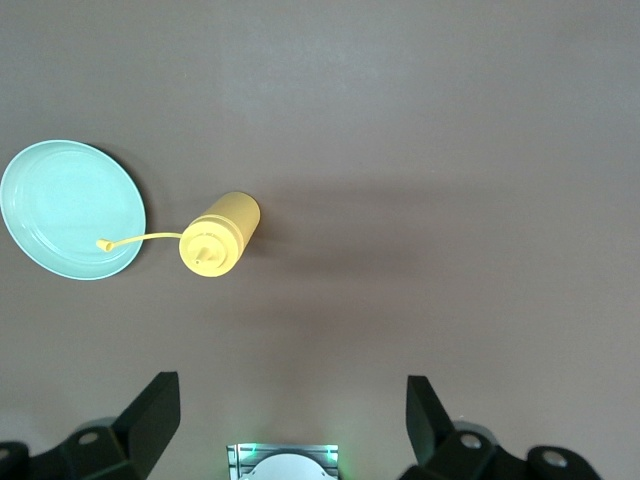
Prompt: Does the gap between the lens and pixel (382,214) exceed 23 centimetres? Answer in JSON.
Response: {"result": true}

